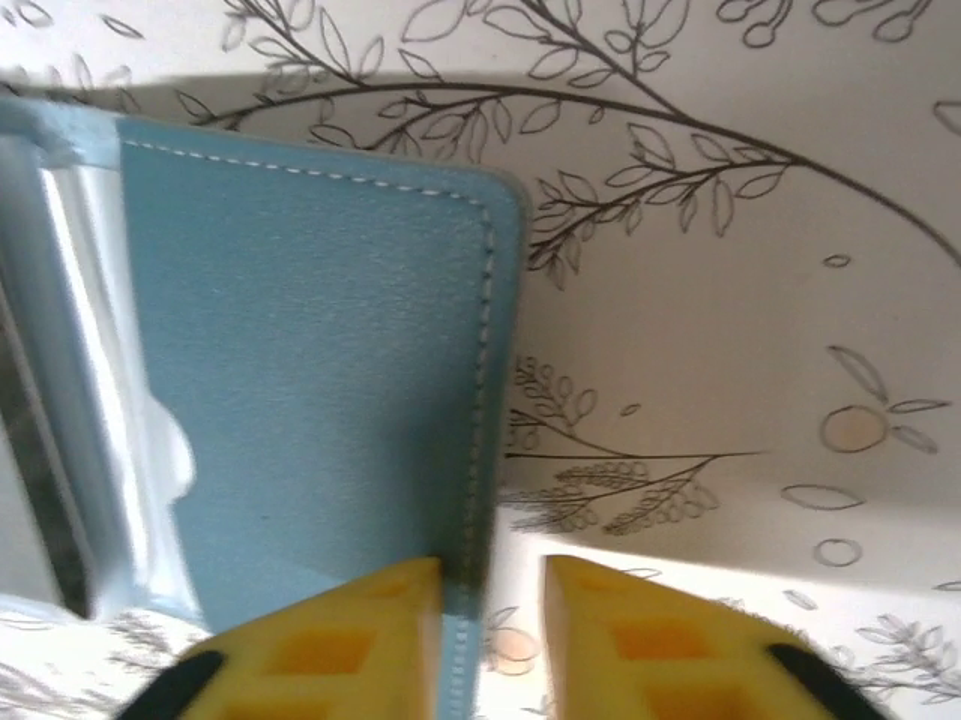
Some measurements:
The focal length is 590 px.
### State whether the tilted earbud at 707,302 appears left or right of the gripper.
I can't tell, because I don't see any tilted earbud.

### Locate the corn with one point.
I don't see the corn anywhere in the frame.

### Estimate the left/right move needed to align the gripper with the holder at 301,375.
Left 0.030 m

